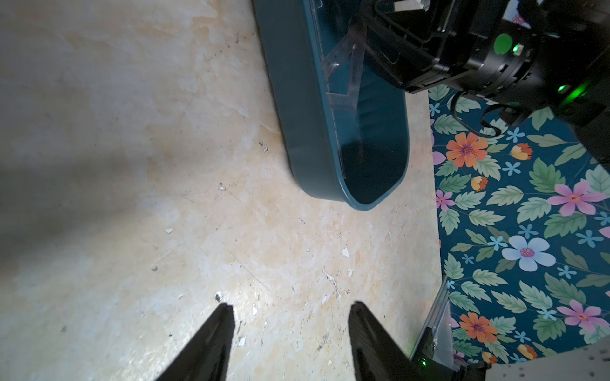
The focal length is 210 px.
estimated depth of the point at x=390, y=36:
0.17 meters
sensor-to-point at x=51, y=102 distance:
0.11 meters
the point at x=162, y=176 observed depth:
0.14 meters
the point at x=224, y=286/the point at x=113, y=227 closer to camera:
The point at x=113, y=227
range to the point at x=268, y=290:
0.20 meters
